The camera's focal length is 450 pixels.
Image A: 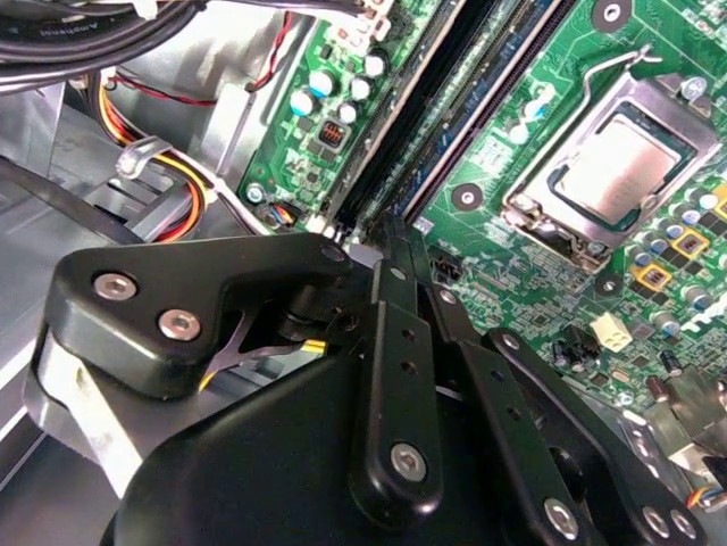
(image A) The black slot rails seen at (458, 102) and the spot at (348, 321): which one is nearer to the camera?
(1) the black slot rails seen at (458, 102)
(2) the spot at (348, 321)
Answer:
2
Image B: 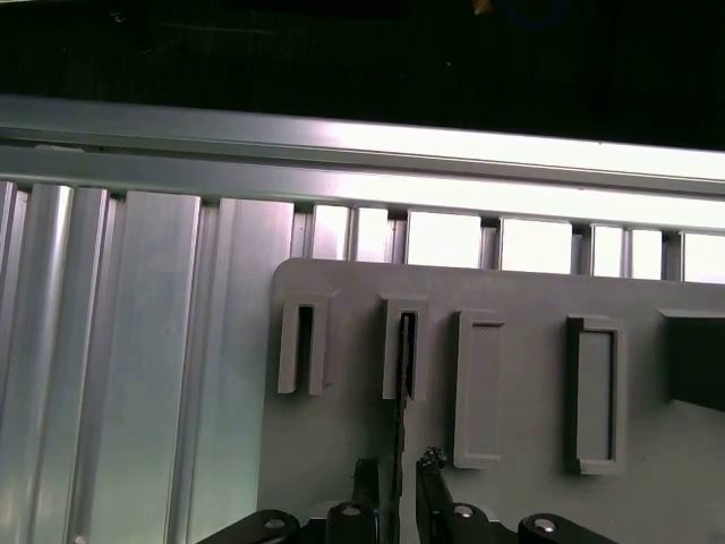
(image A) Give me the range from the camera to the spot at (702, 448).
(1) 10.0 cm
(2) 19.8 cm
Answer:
2
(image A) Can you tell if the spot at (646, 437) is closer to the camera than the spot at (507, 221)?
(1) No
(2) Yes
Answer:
1
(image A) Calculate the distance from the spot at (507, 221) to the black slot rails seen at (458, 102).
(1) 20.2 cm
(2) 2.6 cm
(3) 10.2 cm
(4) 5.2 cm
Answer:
4
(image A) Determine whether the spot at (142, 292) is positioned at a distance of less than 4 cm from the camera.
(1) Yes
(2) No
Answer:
2
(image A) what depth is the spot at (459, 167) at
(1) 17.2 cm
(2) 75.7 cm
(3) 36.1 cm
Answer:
1
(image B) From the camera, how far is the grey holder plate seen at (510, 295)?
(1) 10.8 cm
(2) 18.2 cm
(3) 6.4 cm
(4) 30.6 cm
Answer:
2
